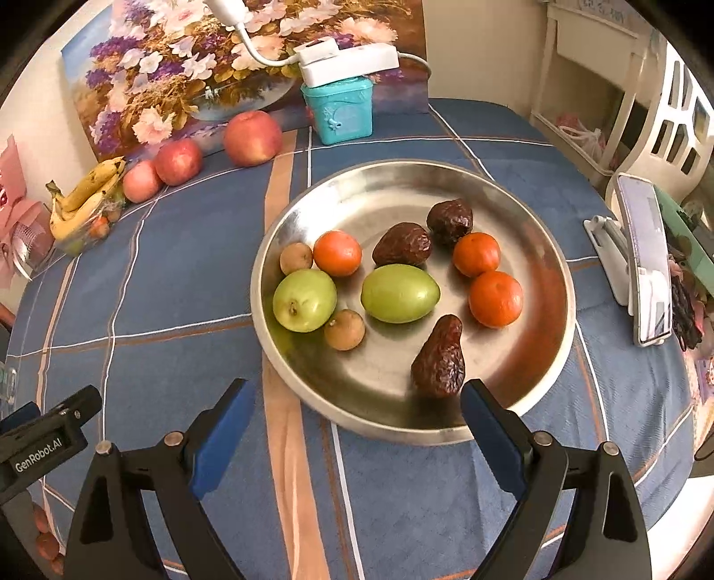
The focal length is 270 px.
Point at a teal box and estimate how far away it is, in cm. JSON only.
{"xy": [340, 105], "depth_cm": 26.4}
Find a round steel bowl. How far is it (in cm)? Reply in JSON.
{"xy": [363, 389], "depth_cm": 16.7}
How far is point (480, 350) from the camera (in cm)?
17.5
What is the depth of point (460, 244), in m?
0.190
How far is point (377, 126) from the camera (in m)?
0.328
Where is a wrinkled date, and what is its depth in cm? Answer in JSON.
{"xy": [405, 242], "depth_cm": 18.6}
